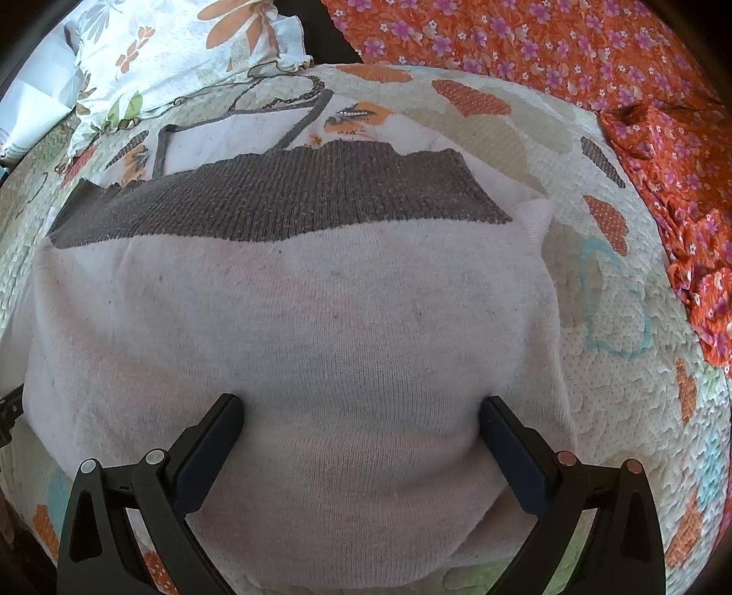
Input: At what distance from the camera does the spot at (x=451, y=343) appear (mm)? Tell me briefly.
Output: The spot at (x=451, y=343) sits 100 millimeters from the camera.
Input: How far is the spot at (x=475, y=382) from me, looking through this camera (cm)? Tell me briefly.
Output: Along the camera's viewing axis, the spot at (x=475, y=382) is 9.8 centimeters out.
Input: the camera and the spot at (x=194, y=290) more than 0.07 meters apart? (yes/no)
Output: yes
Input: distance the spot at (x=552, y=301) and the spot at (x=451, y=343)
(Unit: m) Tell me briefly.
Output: The estimated distance from the spot at (x=451, y=343) to the spot at (x=552, y=301) is 0.057 meters.
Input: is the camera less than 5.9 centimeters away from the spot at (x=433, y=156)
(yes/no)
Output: no
